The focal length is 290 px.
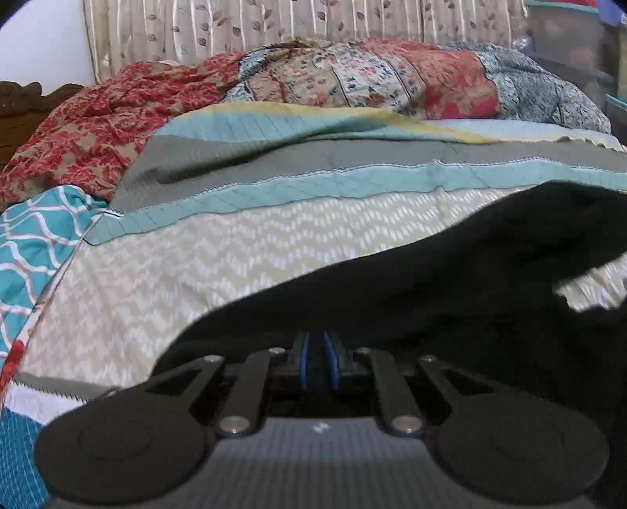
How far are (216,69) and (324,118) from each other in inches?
18.63

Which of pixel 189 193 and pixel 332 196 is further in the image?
pixel 189 193

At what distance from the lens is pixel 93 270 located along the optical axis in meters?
0.315

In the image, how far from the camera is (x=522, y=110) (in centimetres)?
52.0

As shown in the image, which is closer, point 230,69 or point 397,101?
point 397,101

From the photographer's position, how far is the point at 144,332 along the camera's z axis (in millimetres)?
214

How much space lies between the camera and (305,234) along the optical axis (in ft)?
0.971

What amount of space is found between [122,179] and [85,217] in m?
0.112

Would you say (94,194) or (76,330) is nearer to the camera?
(76,330)

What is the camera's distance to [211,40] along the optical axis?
0.825m

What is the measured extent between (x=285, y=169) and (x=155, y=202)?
237mm

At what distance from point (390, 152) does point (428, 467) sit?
18.10 inches

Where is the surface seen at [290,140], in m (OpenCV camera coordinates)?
(-0.051, -0.225, 0.487)

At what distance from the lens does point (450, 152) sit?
42.3cm

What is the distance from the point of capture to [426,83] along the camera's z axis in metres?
0.476

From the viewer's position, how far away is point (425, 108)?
1.671 ft

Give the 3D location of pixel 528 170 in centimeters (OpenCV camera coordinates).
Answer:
(32.7, -15.0, 35.0)
